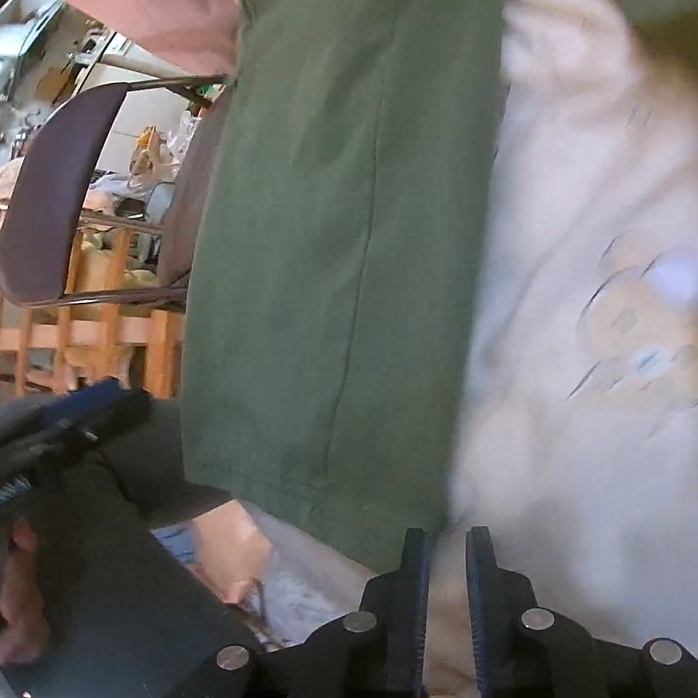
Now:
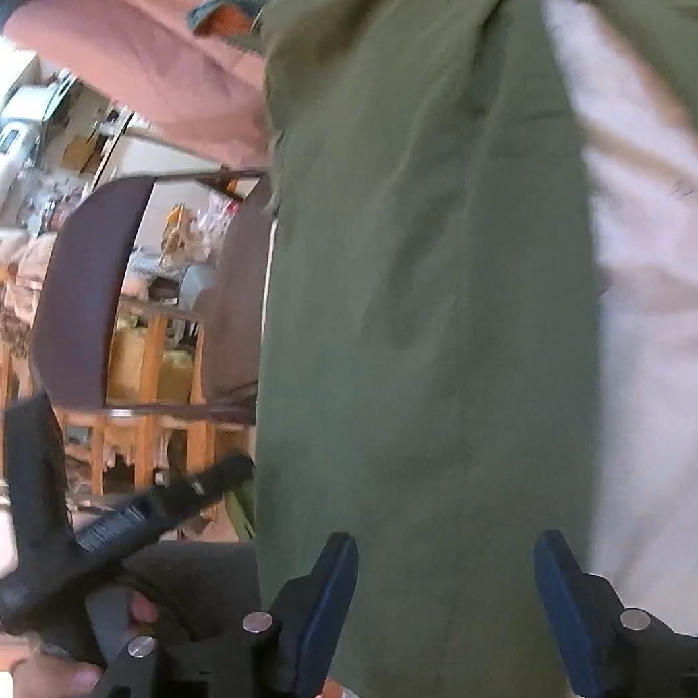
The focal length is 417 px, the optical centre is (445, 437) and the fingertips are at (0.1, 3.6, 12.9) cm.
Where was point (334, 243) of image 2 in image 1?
[277, 99]
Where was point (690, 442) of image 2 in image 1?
[580, 188]
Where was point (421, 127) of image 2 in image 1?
out of view
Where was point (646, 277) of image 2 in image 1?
[542, 79]
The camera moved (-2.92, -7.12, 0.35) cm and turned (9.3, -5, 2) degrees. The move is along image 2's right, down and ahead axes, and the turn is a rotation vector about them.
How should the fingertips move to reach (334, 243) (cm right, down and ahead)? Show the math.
Match in image 1: (277, 99)
Lens distortion: too large to triangulate
Depth ≈ 22.4 cm
Right of the camera ≈ -6.7 cm
Down from the camera ≈ -11.6 cm
From the fingertips = (right, down, depth) - fingertips = (-6.7, -11.6, 22.4) - (0.1, 3.6, 12.9) = (-6.8, -15.2, 9.5) cm
Between the fingers? no
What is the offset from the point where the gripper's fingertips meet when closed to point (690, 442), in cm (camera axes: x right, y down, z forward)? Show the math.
Match in image 1: (580, 188)
Lens distortion: too large to triangulate
Depth ≈ 12.6 cm
Right of the camera ≈ 8.5 cm
Down from the camera ≈ 0.2 cm
From the fingertips = (right, down, depth) - fingertips = (8.5, 0.2, 12.6) - (0.1, 3.6, 12.9) = (8.4, -3.4, -0.3) cm
Between the fingers? no
